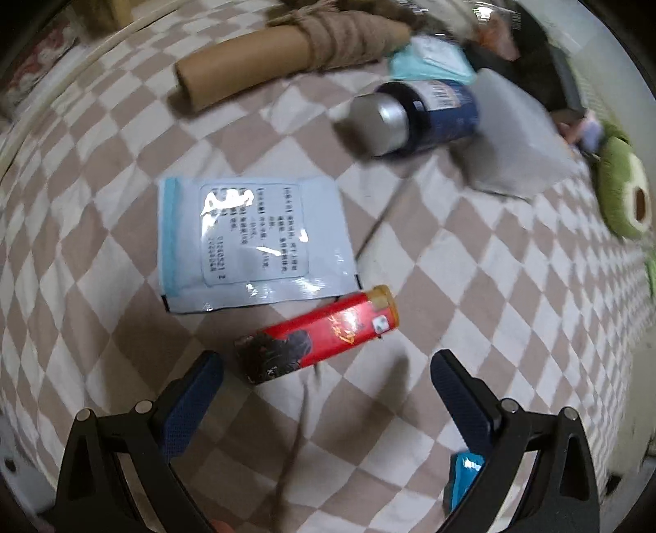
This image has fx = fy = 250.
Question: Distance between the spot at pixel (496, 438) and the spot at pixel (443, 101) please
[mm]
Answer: roughly 173 mm

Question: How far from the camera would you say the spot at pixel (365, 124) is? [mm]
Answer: roughly 127 mm

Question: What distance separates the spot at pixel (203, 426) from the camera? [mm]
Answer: roughly 99 mm

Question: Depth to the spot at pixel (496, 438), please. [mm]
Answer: roughly 54 mm

